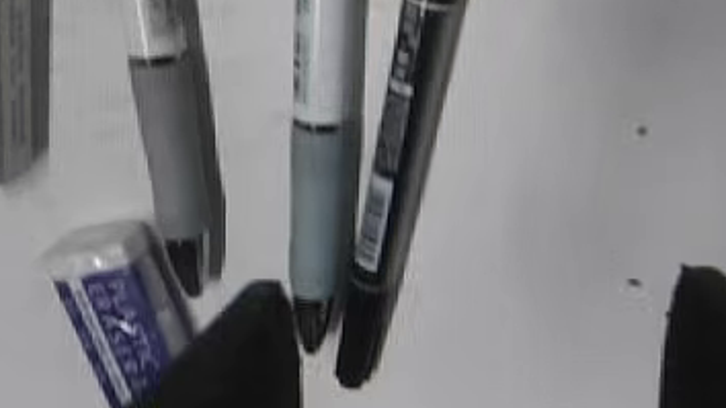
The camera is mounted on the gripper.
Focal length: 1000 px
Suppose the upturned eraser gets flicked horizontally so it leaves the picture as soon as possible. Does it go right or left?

Left.

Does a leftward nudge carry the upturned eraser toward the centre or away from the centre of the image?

Away from the centre.

